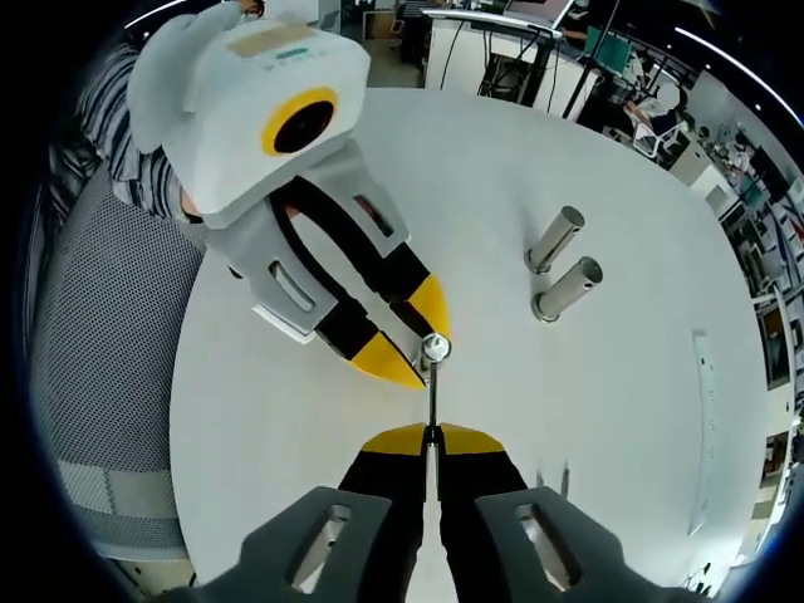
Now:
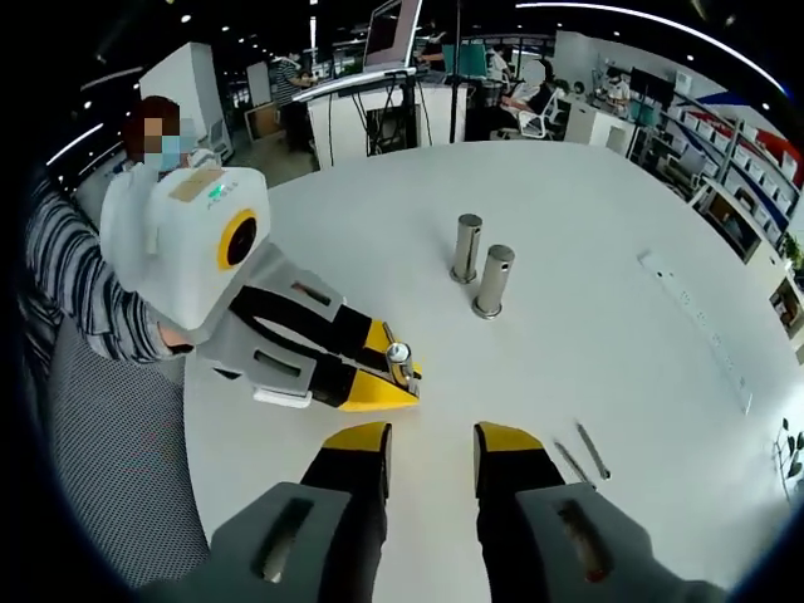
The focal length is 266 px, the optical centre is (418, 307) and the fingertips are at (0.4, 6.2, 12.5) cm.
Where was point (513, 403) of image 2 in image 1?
[522, 420]
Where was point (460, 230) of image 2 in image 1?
[557, 220]
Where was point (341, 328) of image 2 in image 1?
[390, 268]
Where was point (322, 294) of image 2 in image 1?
[386, 221]
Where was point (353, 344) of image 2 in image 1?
[397, 292]
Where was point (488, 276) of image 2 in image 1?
[564, 283]
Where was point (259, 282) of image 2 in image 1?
[318, 178]
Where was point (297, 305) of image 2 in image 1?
[352, 223]
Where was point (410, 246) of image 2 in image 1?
[495, 208]
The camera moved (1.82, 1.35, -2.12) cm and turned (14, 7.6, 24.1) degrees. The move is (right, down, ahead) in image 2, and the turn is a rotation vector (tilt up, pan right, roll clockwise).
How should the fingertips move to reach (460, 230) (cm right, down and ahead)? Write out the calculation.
Same point in image 1: (557, 220)
Lens distortion: too large to triangulate
Estimated depth ~ 20.8 cm
Right of the camera ~ 3.4 cm
Down from the camera ~ -6.2 cm
Offset = (right, down, depth) - fingertips = (3.4, -6.2, 20.8) - (0.4, 6.2, 12.5) = (3.0, -12.4, 8.3) cm
Is that point where the fingertips would close? no
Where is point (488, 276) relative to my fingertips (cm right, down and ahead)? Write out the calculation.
Same point in image 1: (564, 283)
Lens distortion: too large to triangulate
Estimated depth ~ 19.3 cm
Right of the camera = (x - centre x) * depth / focal length = (488 - 418) * 19.3 / 266 = 5.1 cm
Down from the camera = (y - centre y) * depth / focal length = (276 - 307) * 19.3 / 266 = -2.2 cm
Offset = (right, down, depth) - fingertips = (5.1, -2.2, 19.3) - (0.4, 6.2, 12.5) = (4.7, -8.4, 6.8) cm
Is that point where the fingertips would close? no
